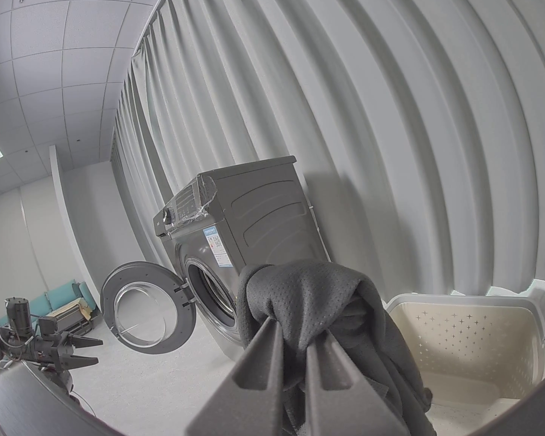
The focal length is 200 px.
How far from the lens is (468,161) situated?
1.469 ft

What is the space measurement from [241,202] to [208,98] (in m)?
1.057

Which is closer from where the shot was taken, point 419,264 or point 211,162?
point 419,264

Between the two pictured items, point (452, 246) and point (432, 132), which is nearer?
point (432, 132)

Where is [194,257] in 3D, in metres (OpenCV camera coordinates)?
(-0.271, 0.137, 0.656)

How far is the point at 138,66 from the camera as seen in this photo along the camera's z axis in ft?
4.969

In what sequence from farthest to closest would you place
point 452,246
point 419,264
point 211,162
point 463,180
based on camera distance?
1. point 211,162
2. point 419,264
3. point 452,246
4. point 463,180

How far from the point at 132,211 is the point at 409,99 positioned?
4272mm

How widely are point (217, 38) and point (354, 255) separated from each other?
142.1cm

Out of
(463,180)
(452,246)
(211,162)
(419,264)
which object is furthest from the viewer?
(211,162)

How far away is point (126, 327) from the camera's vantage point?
721 mm

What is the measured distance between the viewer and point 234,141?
1085 millimetres

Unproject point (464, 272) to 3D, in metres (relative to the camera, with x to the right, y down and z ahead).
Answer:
(0.791, 0.238, 0.572)

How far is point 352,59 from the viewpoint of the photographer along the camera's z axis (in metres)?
0.583

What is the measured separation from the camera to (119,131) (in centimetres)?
223.3

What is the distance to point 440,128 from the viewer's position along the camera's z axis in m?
0.493

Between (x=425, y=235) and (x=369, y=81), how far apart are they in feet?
2.108

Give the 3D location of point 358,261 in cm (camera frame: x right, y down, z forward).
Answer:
(41.7, 21.6, 89.1)

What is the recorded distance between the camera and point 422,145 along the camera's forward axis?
553 mm

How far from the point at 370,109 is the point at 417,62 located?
0.256 metres

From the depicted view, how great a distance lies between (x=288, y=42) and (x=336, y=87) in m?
0.333

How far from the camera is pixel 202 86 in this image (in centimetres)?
114.5

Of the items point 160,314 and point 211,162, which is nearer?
point 160,314
